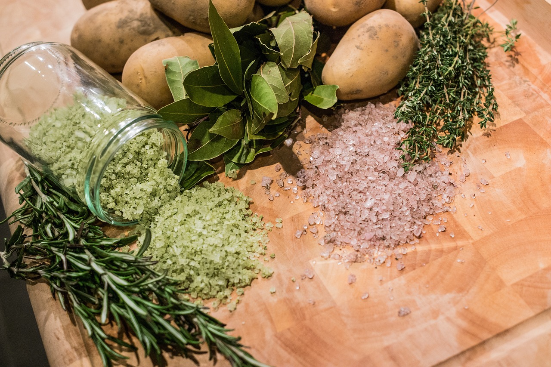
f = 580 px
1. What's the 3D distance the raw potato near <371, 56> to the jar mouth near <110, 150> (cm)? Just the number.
21.3
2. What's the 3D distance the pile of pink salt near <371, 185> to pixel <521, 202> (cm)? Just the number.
11.1
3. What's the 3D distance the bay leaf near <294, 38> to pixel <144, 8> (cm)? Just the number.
13.9
